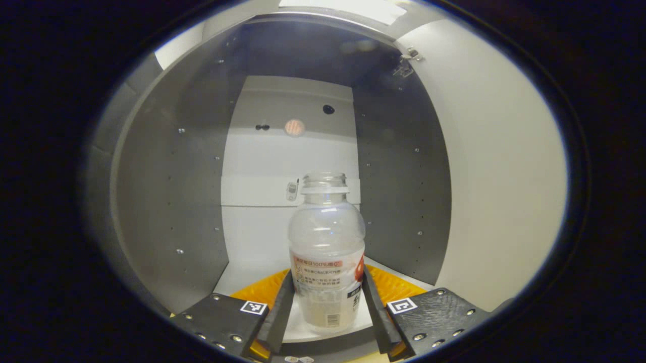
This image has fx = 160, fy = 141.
**Camera distance of the surface at column 243, row 103?
[A] 355 millimetres
[B] 186 millimetres
[C] 680 millimetres
[D] 1301 millimetres**
A

**So how far away from us is the surface at column 233, row 292 in this picture?
[A] 104 millimetres
[B] 190 millimetres**
B

**Depth of the surface at column 332, row 210 from the viewer?
[A] 105 millimetres
[B] 65 millimetres**
A

**Given the surface at column 324, row 237 and the surface at column 261, row 246, return the one closer to the camera.
[A] the surface at column 324, row 237
[B] the surface at column 261, row 246**
A

**Please tell me the depth of the surface at column 236, row 170 as seen from the camera.
[A] 94 millimetres
[B] 651 millimetres
[C] 341 millimetres
[D] 179 millimetres**
C

